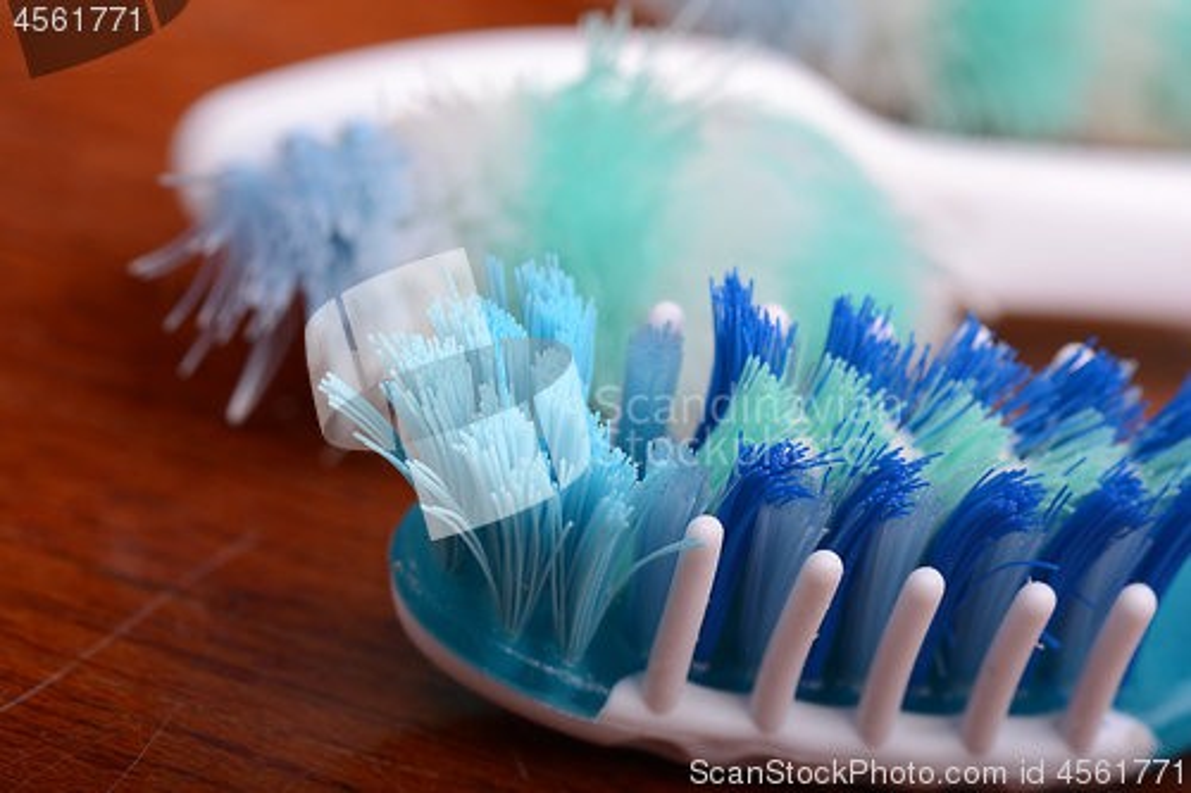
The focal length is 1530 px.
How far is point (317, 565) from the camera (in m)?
0.06
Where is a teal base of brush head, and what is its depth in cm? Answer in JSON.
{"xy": [696, 713], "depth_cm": 4.9}
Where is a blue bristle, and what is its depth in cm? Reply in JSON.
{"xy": [853, 532], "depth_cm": 4.9}
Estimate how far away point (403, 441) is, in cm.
4.7
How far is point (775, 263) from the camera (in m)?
0.06
